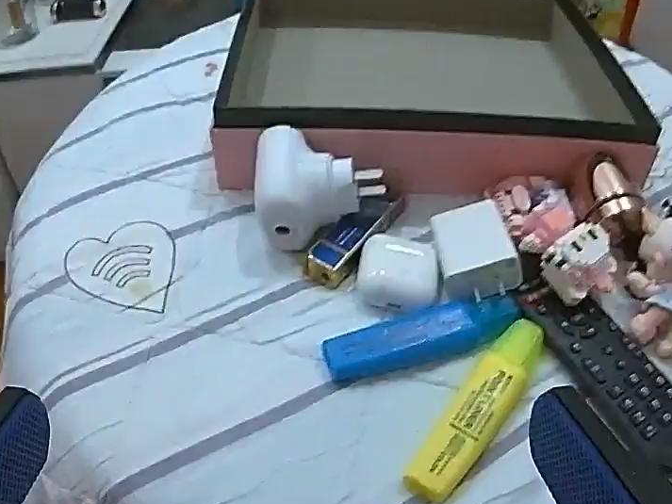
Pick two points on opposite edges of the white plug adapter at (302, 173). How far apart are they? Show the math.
Real size ≈ 6.3 cm
Endpoints: (270, 127), (334, 220)
Apparent size = √((334 − 270)² + (220 − 127)²) = 113 px
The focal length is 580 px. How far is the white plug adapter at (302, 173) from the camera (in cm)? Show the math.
Depth = focal length × real size ÷ apparent size = 580 × 6.3 ÷ 113 = 32.3 cm
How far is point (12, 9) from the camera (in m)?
1.082
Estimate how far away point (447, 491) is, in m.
0.216
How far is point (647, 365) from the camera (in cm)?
24.2
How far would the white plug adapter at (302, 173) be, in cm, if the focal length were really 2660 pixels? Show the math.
Depth = focal length × real size ÷ apparent size = 2660 × 6.3 ÷ 113 = 148.3 cm
